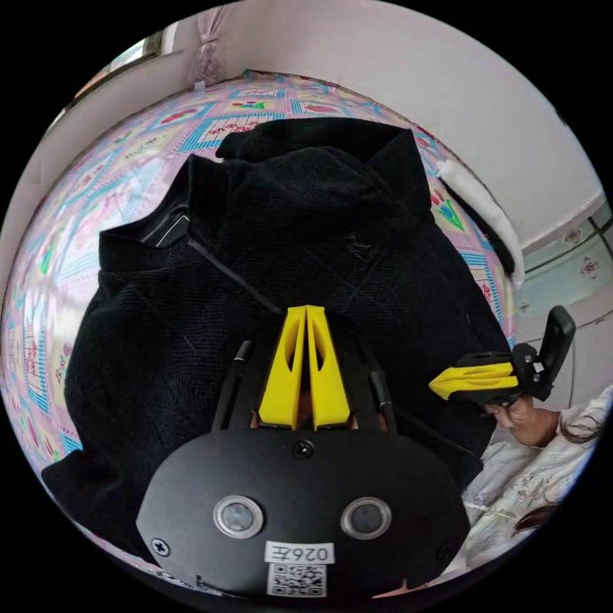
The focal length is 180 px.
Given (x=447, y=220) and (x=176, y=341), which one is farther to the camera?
(x=447, y=220)

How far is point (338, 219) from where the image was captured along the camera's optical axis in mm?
180

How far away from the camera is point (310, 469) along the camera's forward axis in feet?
0.132

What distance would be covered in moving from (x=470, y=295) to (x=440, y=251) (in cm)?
9.2

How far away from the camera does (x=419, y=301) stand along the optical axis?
18.2 centimetres

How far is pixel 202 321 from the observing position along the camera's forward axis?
149 mm

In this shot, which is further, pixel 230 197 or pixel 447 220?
pixel 447 220

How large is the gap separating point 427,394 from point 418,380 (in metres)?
0.025

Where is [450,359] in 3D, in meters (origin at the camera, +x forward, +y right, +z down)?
(0.182, 0.180, 0.062)

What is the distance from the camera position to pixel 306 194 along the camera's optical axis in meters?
0.169

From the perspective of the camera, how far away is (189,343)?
0.461 ft

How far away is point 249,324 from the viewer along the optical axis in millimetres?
160

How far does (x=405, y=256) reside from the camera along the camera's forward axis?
190 mm

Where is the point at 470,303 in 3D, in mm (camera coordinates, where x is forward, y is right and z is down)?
(209, 247, -12)

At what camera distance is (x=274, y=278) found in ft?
0.561

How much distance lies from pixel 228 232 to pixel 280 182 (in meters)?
0.081

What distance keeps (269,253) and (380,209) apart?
142 mm

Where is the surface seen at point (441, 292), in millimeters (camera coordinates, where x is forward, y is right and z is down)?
(192, 169, -25)

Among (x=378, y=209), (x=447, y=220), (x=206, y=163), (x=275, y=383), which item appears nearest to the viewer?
(x=275, y=383)

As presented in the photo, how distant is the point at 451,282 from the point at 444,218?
238mm

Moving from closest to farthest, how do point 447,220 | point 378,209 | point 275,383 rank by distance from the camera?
point 275,383
point 378,209
point 447,220

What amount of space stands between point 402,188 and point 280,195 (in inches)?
6.89
